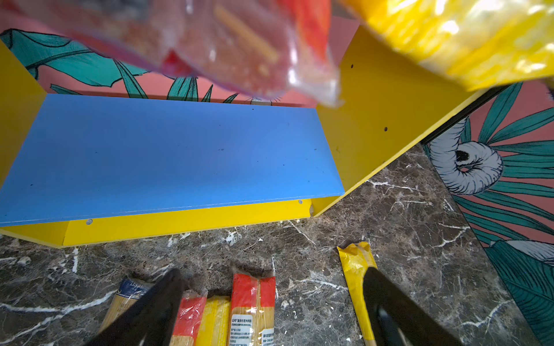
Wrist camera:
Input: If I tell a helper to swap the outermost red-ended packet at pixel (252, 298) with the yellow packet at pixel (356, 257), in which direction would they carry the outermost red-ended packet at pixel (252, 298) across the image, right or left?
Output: Right.
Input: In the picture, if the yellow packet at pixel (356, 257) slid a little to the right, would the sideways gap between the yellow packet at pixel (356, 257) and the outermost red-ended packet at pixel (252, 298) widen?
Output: Yes.
